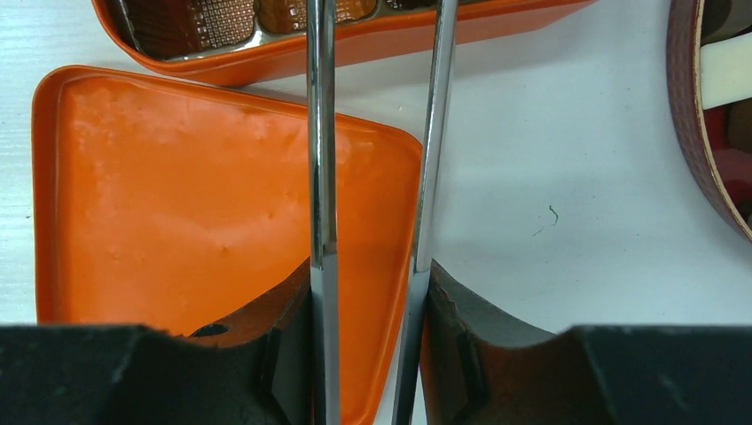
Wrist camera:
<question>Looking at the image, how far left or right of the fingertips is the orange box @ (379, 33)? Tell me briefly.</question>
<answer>Best guess: 0.4 centimeters right.</answer>
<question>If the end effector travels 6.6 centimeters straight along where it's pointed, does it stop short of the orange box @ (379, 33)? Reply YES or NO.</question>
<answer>NO</answer>
